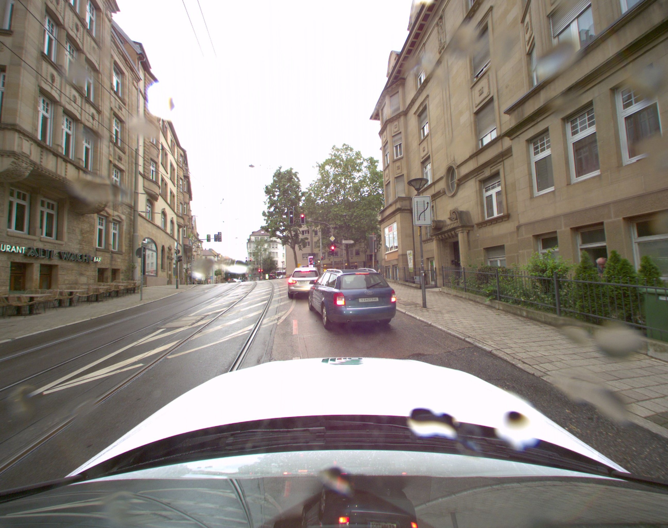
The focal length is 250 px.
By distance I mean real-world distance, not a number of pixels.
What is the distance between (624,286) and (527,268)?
198cm

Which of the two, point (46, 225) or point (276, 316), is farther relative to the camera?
point (46, 225)

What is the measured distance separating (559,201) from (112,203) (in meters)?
22.9

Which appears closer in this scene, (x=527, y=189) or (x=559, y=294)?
(x=559, y=294)

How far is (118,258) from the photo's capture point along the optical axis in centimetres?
1663

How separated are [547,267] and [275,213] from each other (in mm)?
49764

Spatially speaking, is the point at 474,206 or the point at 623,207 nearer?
the point at 623,207

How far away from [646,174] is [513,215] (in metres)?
4.50

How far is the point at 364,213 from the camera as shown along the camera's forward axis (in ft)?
137

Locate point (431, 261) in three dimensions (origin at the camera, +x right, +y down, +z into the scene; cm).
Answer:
(616, -6, 1654)

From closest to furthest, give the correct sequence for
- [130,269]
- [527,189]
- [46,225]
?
[527,189], [46,225], [130,269]

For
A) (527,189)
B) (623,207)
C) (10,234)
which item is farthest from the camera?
(10,234)

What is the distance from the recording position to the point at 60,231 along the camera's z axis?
12153 mm

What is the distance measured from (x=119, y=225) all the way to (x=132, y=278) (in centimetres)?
370

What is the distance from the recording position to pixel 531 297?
6.50 meters

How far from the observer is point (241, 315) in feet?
26.3

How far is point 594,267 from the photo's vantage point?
5158 mm

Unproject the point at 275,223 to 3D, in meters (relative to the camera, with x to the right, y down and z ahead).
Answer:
(-12.52, -7.74, 49.87)

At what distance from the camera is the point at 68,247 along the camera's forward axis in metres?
12.4

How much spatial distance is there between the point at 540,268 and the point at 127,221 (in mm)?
23432

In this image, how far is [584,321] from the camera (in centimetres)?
494

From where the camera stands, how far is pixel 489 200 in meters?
11.8

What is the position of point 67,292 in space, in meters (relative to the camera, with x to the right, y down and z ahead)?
(-13.35, 1.44, 12.29)
